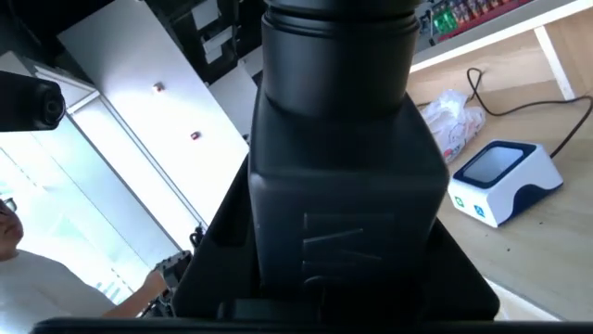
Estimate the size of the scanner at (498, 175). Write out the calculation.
True size ≈ 10.8 cm
Endpoints: (481, 149), (522, 211)
Apparent size = √((522 − 481)² + (211 − 149)²) = 74 px
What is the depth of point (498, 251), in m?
0.38
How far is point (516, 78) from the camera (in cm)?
73.6
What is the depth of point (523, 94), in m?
0.69
